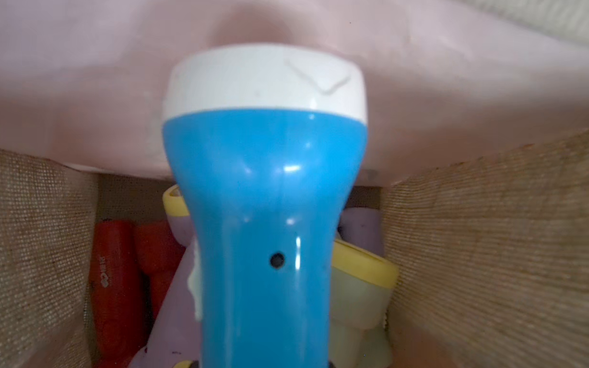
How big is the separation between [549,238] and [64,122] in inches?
7.07

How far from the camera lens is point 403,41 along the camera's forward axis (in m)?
0.077

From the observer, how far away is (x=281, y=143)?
0.204 ft

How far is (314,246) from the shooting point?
7.1cm

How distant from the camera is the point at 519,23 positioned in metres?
0.066

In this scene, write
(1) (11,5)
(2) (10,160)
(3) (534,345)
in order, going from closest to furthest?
(1) (11,5), (3) (534,345), (2) (10,160)

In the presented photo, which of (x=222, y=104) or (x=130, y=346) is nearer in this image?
(x=222, y=104)

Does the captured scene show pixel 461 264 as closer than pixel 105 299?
Yes

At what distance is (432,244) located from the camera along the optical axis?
0.177m

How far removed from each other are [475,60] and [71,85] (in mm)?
107

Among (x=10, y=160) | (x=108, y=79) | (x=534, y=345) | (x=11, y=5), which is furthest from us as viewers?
(x=10, y=160)

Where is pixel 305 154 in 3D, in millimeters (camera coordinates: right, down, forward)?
(2, -5, 64)

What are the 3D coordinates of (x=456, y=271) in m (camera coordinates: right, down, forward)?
(0.073, 0.038, 0.156)

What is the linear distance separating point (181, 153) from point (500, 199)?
12.9 centimetres

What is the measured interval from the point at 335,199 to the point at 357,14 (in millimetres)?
37

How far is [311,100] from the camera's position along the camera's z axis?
62mm

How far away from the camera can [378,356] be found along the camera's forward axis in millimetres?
191

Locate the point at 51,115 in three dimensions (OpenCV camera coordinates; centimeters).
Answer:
(-9.0, -2.4, 11.1)

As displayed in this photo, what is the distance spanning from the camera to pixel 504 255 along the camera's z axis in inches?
5.22

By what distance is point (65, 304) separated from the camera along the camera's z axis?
0.169 metres

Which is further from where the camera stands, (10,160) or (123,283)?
(123,283)

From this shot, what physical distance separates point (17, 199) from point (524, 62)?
0.646 feet

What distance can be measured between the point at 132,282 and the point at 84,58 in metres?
0.167
